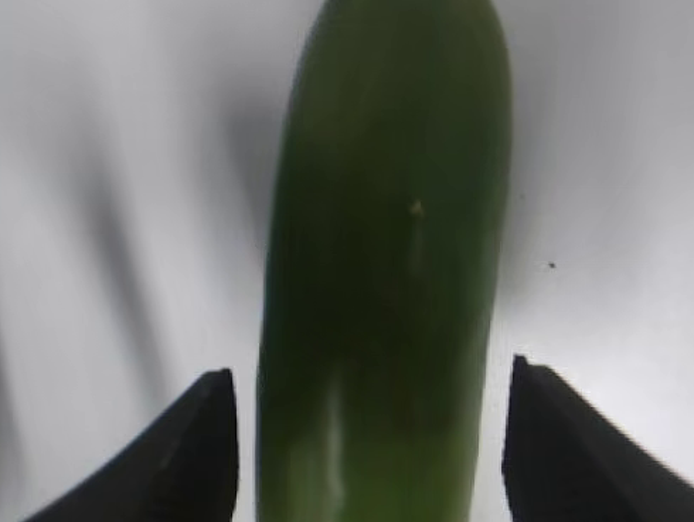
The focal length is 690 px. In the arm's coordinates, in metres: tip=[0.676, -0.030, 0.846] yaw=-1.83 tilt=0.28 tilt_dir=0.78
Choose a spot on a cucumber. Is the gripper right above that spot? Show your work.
Cucumber: pixel (383, 314)
Spot straight below the gripper: (372, 418)
Gap right in the picture ≈ 0.002 m
Gap up in the picture ≈ 0.020 m
Picture right, in the arm's axes = (cos(yaw), sin(yaw)) = (cos(-1.83), sin(-1.83)) = (-0.256, -0.967)
Picture up, in the arm's axes = (-sin(yaw), cos(yaw)) = (0.967, -0.256)
Move = gap right × picture right + gap up × picture up = 0.002 × (-0.256, -0.967) + 0.020 × (0.967, -0.256) = (0.019, -0.007) m
Target = tip + move = (0.676, -0.030) + (0.019, -0.007) = (0.695, -0.037) m
Length of the move = √(0.019² + (-0.007)²) = 0.02025 m
Lined up (within 0.02 m)? 0.02025 ≥ 0.02, so no
